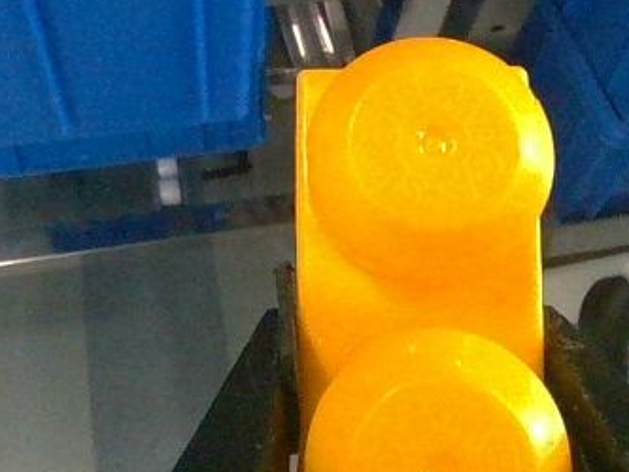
**Question:** What depth would a depth sensor at the camera report for the spot at x=391, y=61 in cm?
**Answer:** 8.3

**Question:** What depth would a depth sensor at the camera report for the orange-yellow two-stud block located at x=424, y=265 in cm?
**Answer:** 8.3

**Question:** What depth would a depth sensor at the camera report for the spot at x=567, y=129 in cm?
**Answer:** 69.7

**Question:** What depth would a depth sensor at the camera report for the spot at x=395, y=216 in cm?
**Answer:** 7.9

**Question:** What depth would a depth sensor at the camera report for the spot at x=399, y=316 in cm?
**Answer:** 8.6

